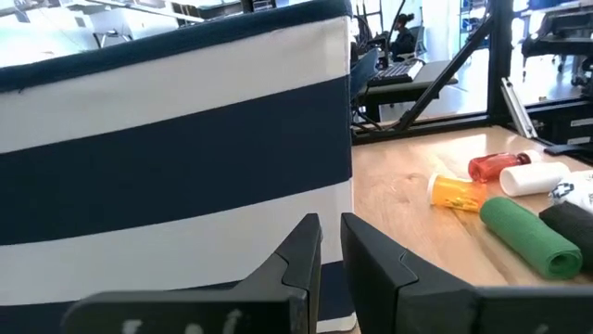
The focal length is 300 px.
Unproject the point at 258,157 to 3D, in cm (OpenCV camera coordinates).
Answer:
(-2.4, -0.7, 17.5)

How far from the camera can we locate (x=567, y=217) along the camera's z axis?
302mm

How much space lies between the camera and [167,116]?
0.517 ft

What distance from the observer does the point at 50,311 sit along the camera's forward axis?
23.6 centimetres

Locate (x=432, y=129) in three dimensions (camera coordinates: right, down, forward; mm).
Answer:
(320, -97, 718)

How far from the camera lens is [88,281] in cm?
21.5

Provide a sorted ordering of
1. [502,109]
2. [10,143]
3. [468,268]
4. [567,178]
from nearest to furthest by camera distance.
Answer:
[10,143] < [468,268] < [567,178] < [502,109]

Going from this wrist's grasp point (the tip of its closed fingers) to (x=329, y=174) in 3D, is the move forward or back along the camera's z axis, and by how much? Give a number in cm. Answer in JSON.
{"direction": "forward", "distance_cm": 7.7}

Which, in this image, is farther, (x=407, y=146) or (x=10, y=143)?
(x=407, y=146)

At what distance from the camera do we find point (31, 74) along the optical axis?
0.141 meters

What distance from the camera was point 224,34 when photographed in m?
0.143

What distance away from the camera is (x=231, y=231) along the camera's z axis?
0.645 feet

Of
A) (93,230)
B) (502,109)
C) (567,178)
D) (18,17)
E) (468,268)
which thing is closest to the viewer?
(93,230)

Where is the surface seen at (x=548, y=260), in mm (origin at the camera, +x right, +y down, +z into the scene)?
(227, 82, 270)

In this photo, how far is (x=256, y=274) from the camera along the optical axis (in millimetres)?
64

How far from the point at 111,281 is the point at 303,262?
0.207 meters

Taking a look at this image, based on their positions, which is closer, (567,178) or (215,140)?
(215,140)

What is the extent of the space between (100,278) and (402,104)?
1.010 m

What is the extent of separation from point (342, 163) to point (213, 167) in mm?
77

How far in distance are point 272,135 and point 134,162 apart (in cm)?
7.9

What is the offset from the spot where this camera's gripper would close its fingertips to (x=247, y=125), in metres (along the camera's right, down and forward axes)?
(-0.038, -0.043, 0.056)

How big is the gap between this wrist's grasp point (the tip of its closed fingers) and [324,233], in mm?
99

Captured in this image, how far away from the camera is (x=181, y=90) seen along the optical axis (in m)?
0.152

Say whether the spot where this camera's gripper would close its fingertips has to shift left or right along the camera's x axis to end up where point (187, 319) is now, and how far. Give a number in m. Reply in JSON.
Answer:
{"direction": "left", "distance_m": 0.024}

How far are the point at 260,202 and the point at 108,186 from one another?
8.9 cm

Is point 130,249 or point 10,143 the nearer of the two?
point 10,143

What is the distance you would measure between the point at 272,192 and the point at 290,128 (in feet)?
0.139
